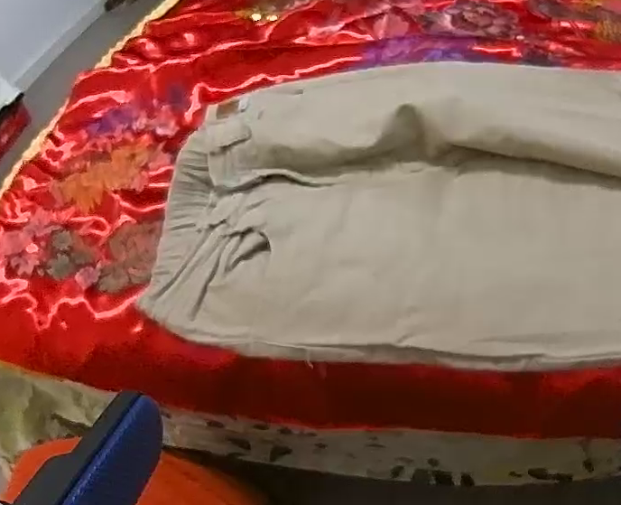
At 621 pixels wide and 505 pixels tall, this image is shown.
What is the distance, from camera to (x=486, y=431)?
360 mm

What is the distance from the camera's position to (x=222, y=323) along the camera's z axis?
0.40 meters

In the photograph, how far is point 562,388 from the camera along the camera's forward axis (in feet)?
1.09

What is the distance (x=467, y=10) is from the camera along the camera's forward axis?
680mm

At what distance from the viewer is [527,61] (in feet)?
1.92

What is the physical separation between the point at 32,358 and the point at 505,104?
0.49 m

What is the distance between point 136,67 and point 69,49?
1948 mm

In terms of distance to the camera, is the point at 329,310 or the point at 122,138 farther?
the point at 122,138

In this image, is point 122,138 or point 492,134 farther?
point 122,138

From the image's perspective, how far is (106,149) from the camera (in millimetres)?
636

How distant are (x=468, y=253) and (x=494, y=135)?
121 millimetres

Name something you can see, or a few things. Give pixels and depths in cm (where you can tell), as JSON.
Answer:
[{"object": "elastic waistband", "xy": [203, 219], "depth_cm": 46.6}, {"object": "pants", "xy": [578, 264], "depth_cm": 37.8}, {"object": "bed", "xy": [235, 435]}]

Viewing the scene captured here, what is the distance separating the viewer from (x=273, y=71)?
65.9 centimetres

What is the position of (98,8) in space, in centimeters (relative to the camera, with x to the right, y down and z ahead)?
(-112.1, -121.9, 251.7)

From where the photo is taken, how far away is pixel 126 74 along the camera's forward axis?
28.42 inches

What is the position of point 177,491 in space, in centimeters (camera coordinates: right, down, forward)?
(-9.2, 15.7, 33.9)

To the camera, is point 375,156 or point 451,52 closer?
point 375,156

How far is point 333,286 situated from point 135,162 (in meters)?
0.32
